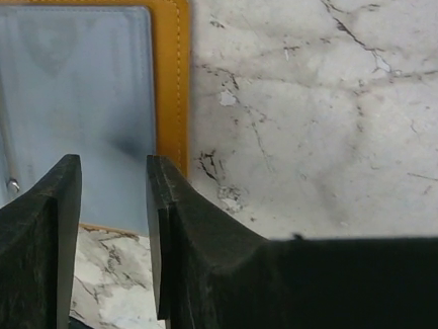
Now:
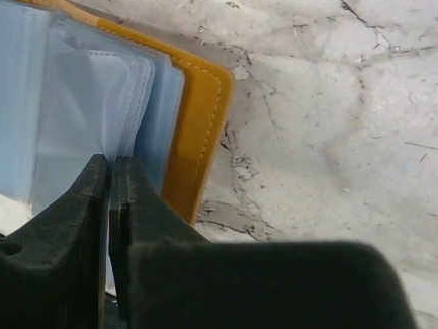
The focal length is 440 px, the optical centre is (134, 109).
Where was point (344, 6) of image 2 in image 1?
[340, 26]
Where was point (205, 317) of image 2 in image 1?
on the gripper
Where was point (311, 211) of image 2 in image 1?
hidden
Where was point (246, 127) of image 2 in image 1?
[234, 155]
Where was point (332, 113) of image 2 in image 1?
[327, 142]
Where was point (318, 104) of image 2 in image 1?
[312, 132]
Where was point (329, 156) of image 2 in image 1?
[324, 187]
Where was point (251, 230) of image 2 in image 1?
hidden
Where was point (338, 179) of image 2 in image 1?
[334, 212]
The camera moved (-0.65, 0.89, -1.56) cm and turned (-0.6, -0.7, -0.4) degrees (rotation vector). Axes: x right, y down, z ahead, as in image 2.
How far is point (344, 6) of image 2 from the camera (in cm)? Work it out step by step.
In image 1: (340, 26)
Lens distortion: small
Corrected for the turn = (340, 26) rotated by (0.6, 0.7, 0.4) degrees = (348, 22)
Parallax in y = 22 - 6 = 16 px
Pixels from centre = 22 - 109 = -87 px
Depth = (focal length * move down - pixels from centre * move ahead) / parallax = (440 * 0.89 - (-87) * (-1.56)) / 16 = (391.6 - 135.72) / 16 = 255.88 / 16 = 16.0 cm
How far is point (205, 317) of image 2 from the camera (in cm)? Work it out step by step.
In image 1: it moves with the camera, so can't triangulate
Depth ≈ 3.0 cm
